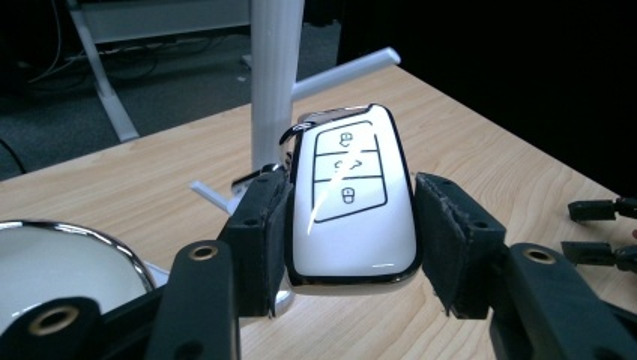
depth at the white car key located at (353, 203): 0.095 m.
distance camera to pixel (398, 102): 0.523 m.
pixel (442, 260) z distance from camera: 0.080 m.
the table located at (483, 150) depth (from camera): 0.461 m.
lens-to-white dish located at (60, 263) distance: 0.200 m.
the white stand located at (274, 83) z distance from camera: 0.139 m.
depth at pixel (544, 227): 0.370 m.
